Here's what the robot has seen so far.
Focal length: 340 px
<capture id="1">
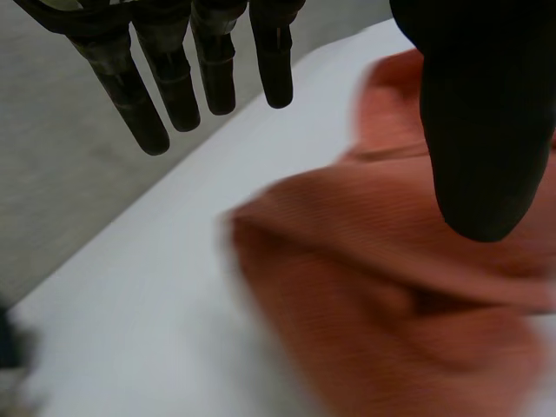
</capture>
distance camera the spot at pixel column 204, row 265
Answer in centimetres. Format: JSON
{"value_cm": 36.5}
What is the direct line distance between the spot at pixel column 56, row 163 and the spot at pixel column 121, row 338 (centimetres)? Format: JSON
{"value_cm": 39.7}
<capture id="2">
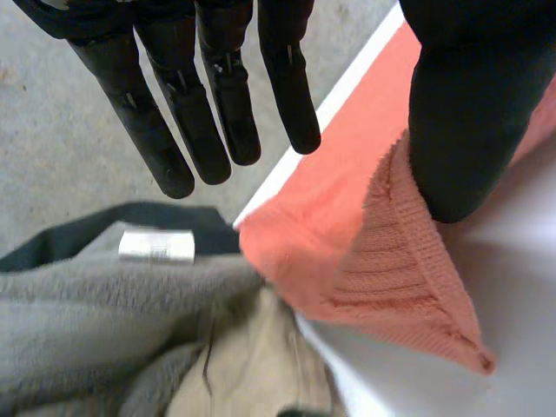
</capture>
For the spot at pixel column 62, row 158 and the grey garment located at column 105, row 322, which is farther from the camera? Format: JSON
{"value": "spot at pixel column 62, row 158"}
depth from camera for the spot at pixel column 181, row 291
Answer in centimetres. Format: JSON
{"value_cm": 20.4}
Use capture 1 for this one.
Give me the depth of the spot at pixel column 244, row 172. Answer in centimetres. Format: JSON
{"value_cm": 50.0}
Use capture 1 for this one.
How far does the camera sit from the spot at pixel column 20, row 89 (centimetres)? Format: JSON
{"value_cm": 54.5}
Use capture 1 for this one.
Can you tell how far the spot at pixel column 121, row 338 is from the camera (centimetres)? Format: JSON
{"value_cm": 33.9}
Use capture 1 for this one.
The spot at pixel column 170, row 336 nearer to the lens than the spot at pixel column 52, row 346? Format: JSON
{"value": true}
